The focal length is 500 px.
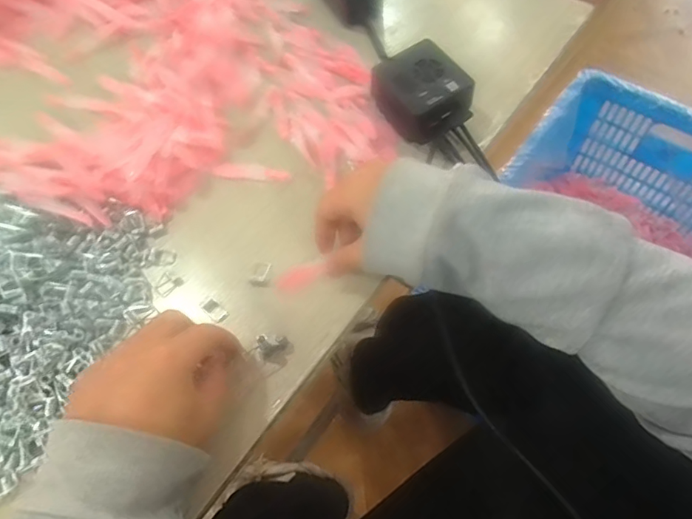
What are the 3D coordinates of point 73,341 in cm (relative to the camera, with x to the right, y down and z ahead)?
(-22.0, 6.7, 41.5)

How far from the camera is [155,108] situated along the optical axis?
53.0cm

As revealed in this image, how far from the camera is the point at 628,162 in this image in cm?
114.6

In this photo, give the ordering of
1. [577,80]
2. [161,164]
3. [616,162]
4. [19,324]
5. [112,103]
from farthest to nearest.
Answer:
[616,162] → [577,80] → [112,103] → [161,164] → [19,324]

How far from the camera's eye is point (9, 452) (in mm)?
382

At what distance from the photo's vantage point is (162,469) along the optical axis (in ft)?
0.971

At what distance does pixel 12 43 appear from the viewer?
2.098 ft

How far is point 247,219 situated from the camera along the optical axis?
0.483 meters

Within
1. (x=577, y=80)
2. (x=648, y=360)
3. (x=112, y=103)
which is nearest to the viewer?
(x=648, y=360)

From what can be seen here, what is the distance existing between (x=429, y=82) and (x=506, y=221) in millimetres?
220

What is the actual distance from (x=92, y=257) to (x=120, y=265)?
2.4cm

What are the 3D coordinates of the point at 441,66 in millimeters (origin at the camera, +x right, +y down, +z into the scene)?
(94, -188, 478)

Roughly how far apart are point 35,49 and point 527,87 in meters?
0.588

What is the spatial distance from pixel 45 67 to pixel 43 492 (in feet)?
1.721

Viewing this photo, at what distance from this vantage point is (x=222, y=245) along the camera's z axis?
0.473 metres

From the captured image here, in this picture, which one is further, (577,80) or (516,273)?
(577,80)

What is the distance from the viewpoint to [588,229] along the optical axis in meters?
0.310

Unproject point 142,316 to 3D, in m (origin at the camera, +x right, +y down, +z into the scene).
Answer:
(-0.172, 0.048, 0.432)

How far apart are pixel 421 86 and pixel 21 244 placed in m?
0.381

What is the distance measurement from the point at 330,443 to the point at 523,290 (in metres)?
0.852

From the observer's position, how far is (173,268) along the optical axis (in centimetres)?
45.8

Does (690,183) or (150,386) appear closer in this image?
(150,386)

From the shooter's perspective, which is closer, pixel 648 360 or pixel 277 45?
pixel 648 360
